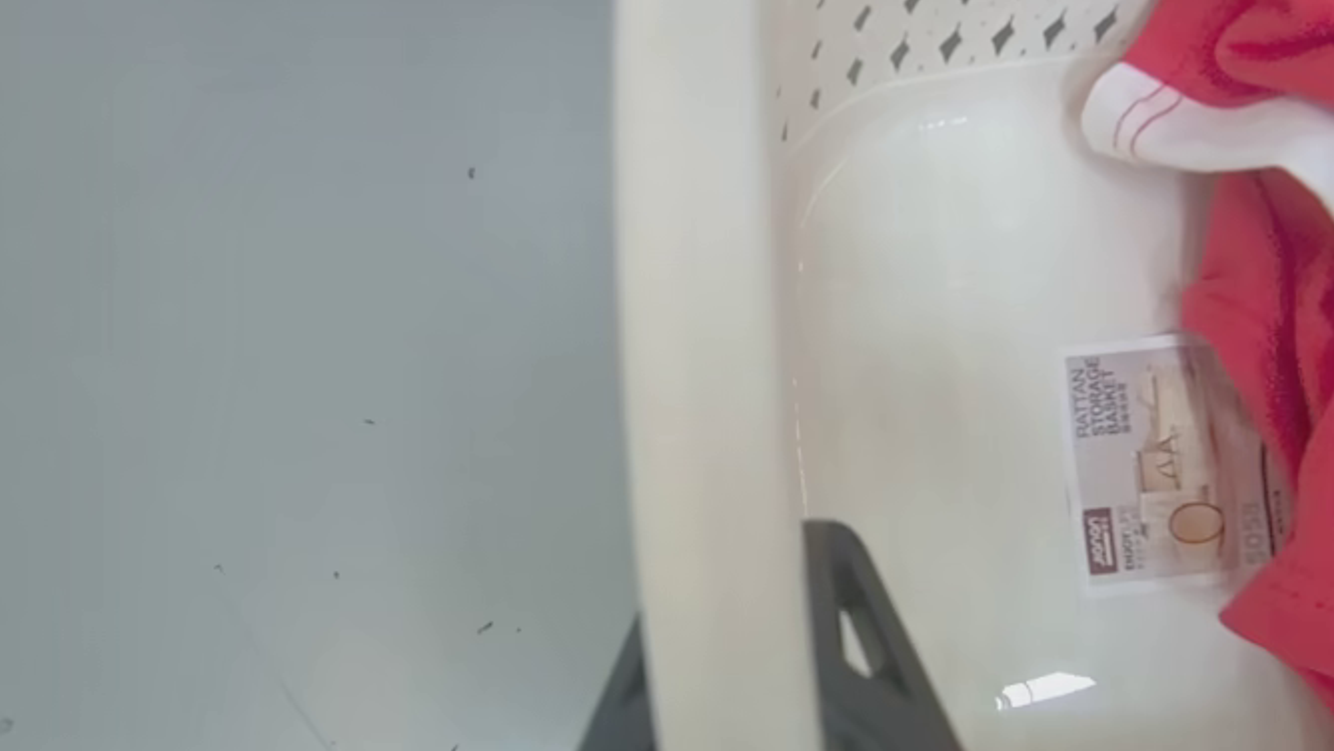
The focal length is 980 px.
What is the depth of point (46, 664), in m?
0.213
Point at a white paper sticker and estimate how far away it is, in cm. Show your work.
Position in the image: (1159, 462)
Edges: (1157, 336), (1191, 582)
Span in pixels = sqrt((1191 - 1157)^2 + (582 - 336)^2) = 248 px
Physical span: about 5.9 cm
Depth = focal length * physical span / span in pixels = 980 * 5.9 / 248 = 23.3 cm
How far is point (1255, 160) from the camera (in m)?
0.195
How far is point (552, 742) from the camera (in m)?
0.221
